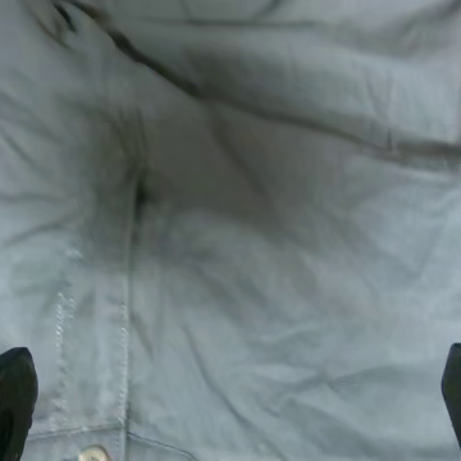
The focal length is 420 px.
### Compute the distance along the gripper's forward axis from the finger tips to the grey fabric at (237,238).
166 mm

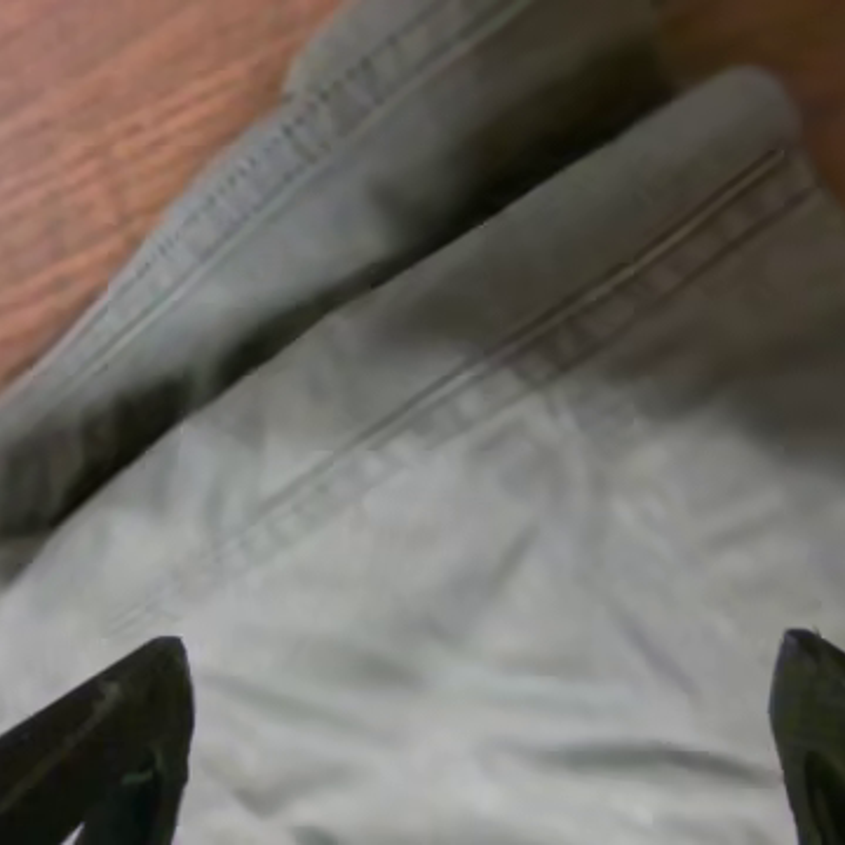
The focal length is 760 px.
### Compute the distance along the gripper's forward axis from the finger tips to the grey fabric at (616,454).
65 mm

